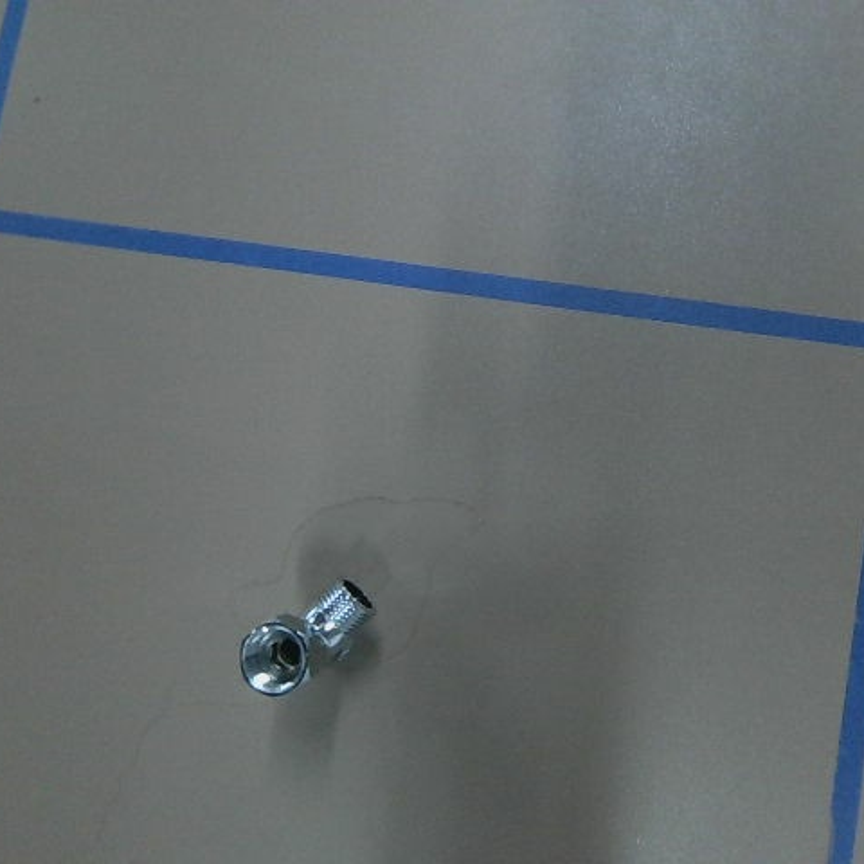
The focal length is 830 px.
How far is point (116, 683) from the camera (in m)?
0.342
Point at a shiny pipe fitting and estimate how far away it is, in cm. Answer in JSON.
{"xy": [283, 648], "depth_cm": 29.5}
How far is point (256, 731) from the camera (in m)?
0.334
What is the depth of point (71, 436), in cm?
35.4
